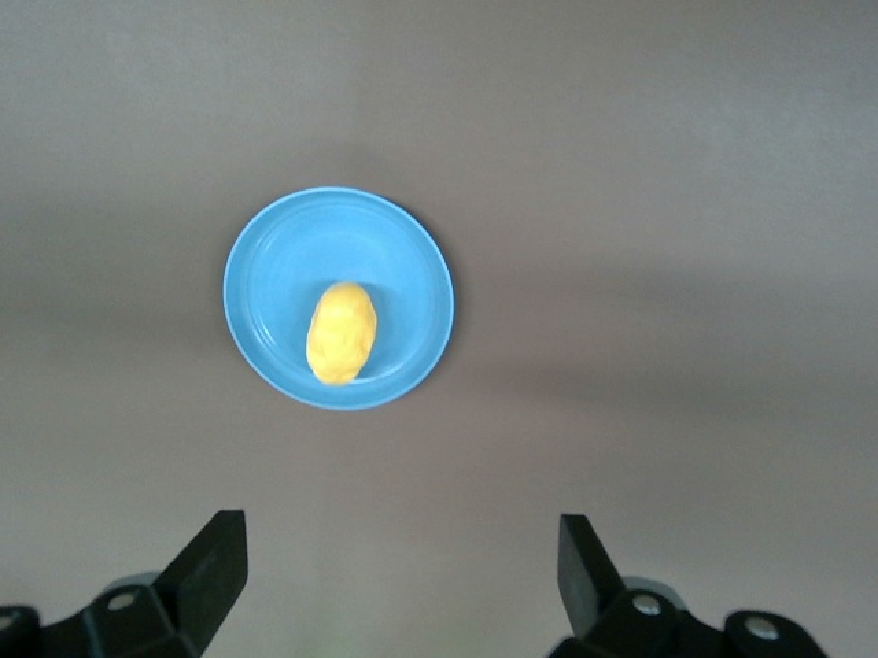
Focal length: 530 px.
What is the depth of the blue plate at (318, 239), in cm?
46.3
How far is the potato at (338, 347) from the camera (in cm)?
44.4
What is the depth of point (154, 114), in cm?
43.4
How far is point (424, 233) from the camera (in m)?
0.441
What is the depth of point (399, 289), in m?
0.469
